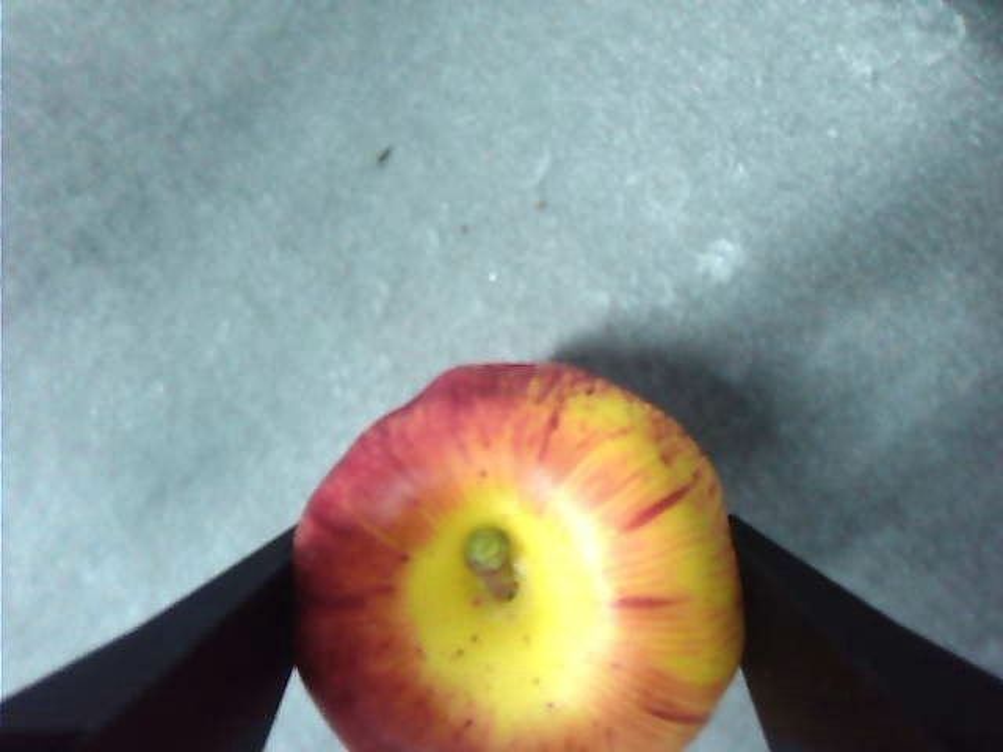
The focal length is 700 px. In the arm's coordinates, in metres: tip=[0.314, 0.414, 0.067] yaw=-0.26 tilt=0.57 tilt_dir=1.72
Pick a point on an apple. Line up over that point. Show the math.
Apple: pixel (517, 558)
Spot straight below the gripper: (519, 543)
Gap right in the picture ≈ 0.006 m
Gap up in the picture ≈ 0.001 m
Picture right, in the arm's axes = (cos(yaw), sin(yaw)) = (cos(-0.26), sin(-0.26)) = (0.966, -0.257)
Picture up, in the arm's axes = (-sin(yaw), cos(yaw)) = (0.257, 0.966)
Move = gap right * picture right + gap up * picture up = 0.006 * (0.966, -0.257) + 0.001 * (0.257, 0.966) = (0.006, -0.001) m
New position = tip + move = (0.314, 0.414) + (0.006, -0.001) = (0.320, 0.413) m
Length of the move = sqrt(0.006^2 + (-0.001)^2) = 0.006 m
Lined up before moving (within 0.02 m)? 0.006 < 0.02, so yes
